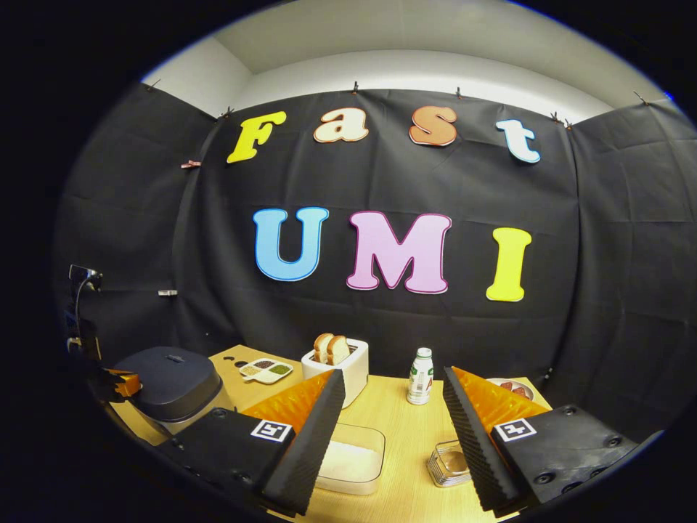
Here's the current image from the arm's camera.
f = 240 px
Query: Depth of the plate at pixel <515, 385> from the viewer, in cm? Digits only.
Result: 47.6
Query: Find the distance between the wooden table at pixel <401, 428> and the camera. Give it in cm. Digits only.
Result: 42.1
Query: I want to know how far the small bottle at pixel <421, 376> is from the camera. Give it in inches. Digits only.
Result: 20.4
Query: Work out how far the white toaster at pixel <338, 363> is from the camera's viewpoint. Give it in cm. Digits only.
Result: 54.3
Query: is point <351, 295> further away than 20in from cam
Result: Yes
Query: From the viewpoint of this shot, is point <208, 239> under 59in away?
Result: Yes
